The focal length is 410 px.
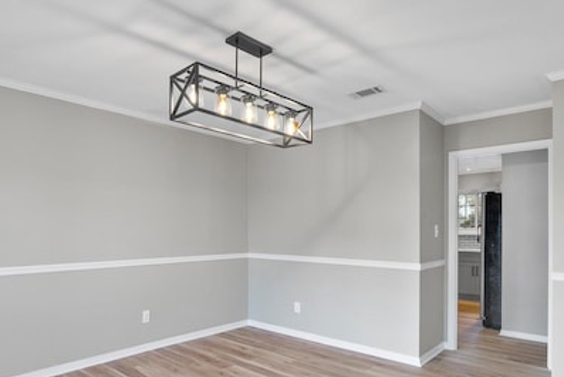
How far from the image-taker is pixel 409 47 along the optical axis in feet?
9.95

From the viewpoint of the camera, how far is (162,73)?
10.6 ft

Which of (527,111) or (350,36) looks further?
(527,111)

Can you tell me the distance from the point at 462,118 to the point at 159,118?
3310 mm

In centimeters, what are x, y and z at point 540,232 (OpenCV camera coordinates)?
(310, 57, 538)

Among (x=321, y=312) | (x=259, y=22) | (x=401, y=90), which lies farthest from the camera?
(x=321, y=312)

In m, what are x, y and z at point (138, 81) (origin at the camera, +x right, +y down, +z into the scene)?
(-1.23, -0.89, 3.41)

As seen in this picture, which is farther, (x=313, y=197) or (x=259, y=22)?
(x=313, y=197)

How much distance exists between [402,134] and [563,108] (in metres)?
1.28

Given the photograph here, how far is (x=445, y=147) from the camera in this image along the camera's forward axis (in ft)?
16.2

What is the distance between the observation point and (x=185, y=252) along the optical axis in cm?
465

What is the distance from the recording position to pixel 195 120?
454cm

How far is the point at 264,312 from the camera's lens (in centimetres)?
526

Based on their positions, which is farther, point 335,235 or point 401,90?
point 335,235

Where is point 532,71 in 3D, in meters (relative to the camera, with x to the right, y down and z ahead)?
(1.91, -0.88, 3.55)

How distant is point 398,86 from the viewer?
12.5ft

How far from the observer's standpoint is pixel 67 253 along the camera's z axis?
351 centimetres

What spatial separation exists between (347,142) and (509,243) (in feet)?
8.46

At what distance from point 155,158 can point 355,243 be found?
2.41 metres

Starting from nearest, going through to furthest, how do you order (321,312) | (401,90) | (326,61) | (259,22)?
1. (259,22)
2. (326,61)
3. (401,90)
4. (321,312)

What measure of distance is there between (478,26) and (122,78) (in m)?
2.57

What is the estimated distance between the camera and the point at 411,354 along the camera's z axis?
4109mm

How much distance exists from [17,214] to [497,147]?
4.72 metres
